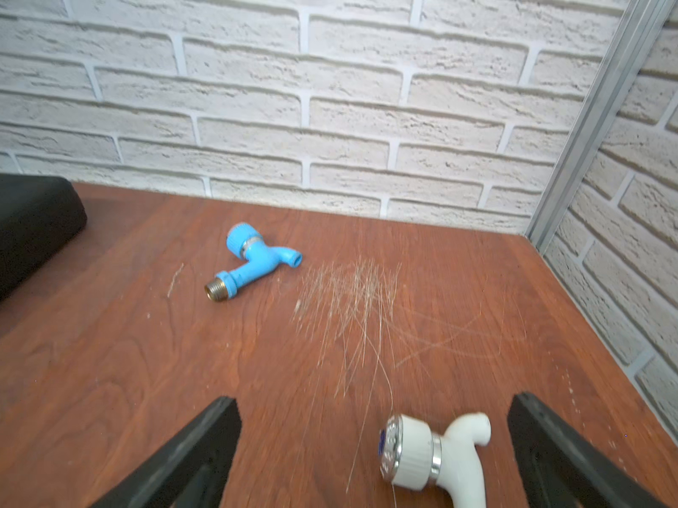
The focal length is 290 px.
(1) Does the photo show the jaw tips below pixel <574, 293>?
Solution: yes
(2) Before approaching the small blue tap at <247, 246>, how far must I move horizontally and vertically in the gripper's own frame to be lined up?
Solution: left: 15.3 cm / down: 5.5 cm
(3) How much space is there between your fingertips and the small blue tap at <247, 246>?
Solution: about 28.4 cm
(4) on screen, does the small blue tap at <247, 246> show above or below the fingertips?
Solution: above
